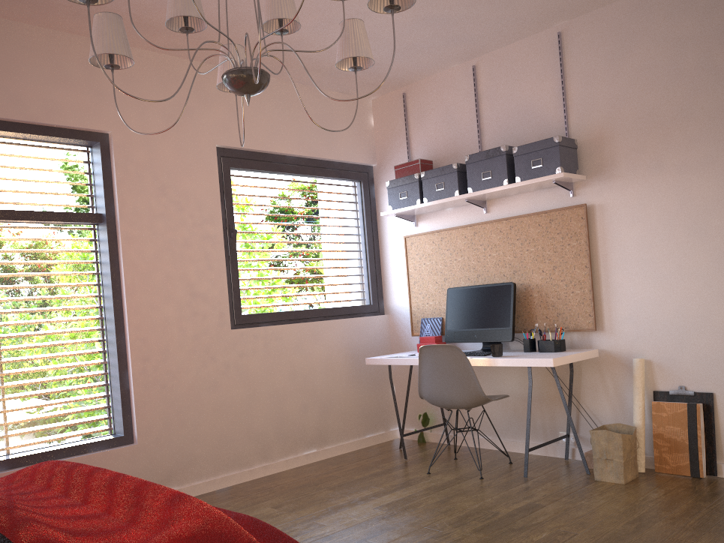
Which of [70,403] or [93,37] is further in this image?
[70,403]

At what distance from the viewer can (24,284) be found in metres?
3.88

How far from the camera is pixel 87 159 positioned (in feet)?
13.8

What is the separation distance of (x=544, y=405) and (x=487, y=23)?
8.51ft

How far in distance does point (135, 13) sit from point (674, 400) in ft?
12.7

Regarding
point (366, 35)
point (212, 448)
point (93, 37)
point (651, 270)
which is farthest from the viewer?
point (212, 448)

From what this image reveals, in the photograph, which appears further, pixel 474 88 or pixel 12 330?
pixel 474 88

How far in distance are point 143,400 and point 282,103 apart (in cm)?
243

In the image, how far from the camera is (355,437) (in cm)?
531

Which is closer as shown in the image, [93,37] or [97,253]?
[93,37]

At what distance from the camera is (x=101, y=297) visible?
4.19 m

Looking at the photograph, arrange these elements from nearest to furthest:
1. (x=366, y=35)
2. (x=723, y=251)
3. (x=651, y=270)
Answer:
(x=366, y=35) < (x=723, y=251) < (x=651, y=270)

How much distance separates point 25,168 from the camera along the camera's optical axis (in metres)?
3.96

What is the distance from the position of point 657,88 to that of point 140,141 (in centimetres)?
320

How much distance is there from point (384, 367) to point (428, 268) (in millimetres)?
948

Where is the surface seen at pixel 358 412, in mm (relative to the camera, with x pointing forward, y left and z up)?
(5348, 30, -1144)

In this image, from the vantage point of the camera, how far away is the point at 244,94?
2376 millimetres

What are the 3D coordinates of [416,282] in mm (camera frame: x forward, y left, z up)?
(5391, -445, -90)

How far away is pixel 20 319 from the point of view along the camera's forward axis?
3.85 metres

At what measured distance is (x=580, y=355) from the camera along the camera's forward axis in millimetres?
4116

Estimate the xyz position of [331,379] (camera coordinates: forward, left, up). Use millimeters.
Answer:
(5183, 242, -852)

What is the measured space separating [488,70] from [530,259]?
1.43 m

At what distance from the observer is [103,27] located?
8.17ft
